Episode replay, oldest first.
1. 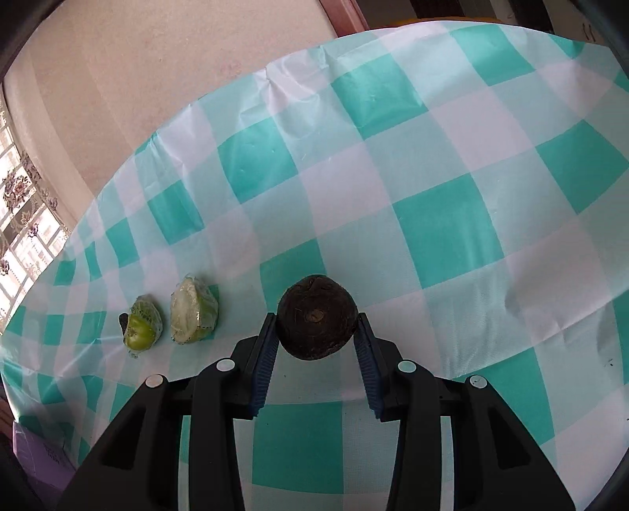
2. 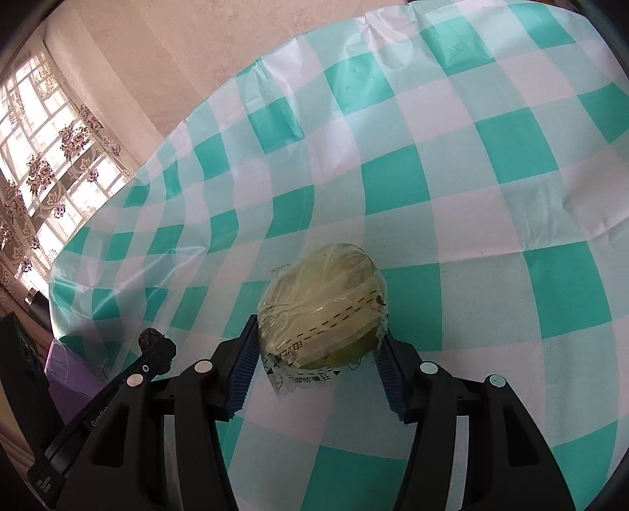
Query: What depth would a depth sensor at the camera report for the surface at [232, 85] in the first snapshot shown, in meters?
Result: 0.156 meters
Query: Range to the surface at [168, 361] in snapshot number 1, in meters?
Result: 0.193 meters
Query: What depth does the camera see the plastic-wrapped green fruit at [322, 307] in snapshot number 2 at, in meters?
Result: 0.087 meters
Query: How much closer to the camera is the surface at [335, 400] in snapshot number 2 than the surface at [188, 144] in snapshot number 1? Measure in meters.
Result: 0.068 meters
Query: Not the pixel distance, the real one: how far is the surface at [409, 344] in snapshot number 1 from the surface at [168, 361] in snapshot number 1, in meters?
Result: 0.218 meters
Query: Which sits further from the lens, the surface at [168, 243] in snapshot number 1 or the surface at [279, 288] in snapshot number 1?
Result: the surface at [168, 243] in snapshot number 1
